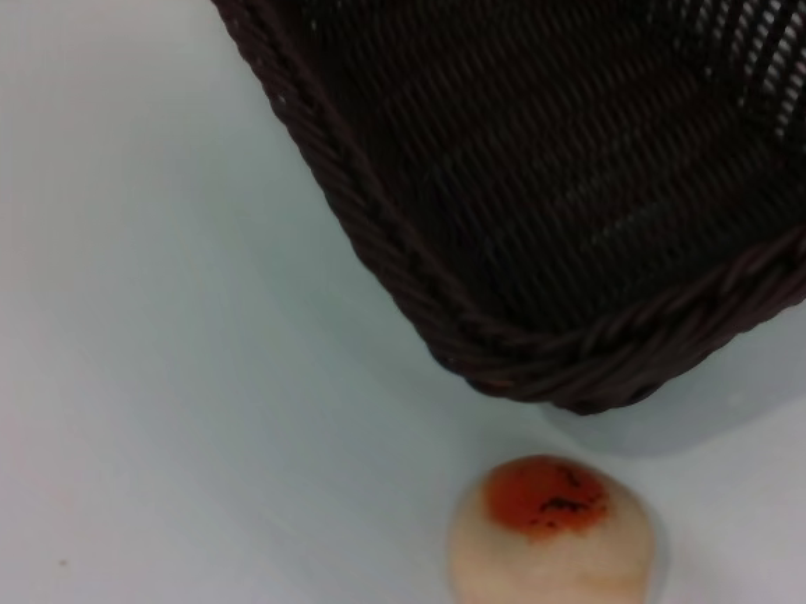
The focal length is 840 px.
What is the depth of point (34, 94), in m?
0.41
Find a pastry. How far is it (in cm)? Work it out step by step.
Pixel: (554, 539)
Opposite edges: (451, 530), (654, 530)
Size in the image = 654 - 451 = 203 px
Physical size ≈ 6.0 cm
Distance from the camera = focal length · physical size / size in the image = 840 · 6.0 / 203 = 24.8 cm
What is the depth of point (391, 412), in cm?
30.0
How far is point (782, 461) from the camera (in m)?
0.28
